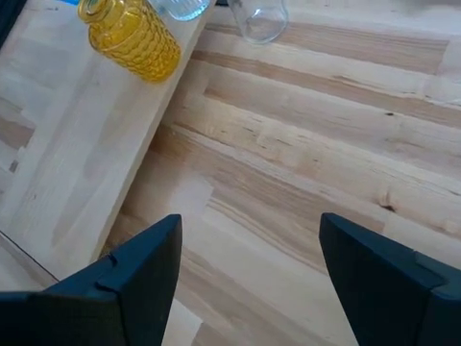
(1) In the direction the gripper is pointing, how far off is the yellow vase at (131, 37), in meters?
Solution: 0.228 meters
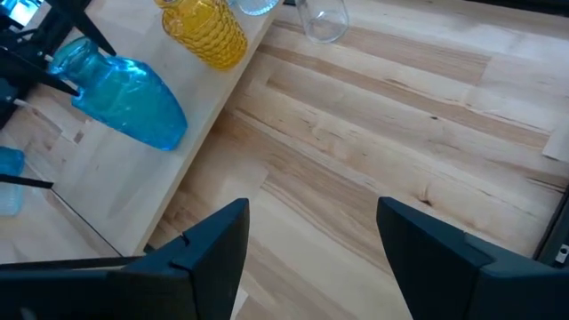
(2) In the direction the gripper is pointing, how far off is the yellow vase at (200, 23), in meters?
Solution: 0.225 meters
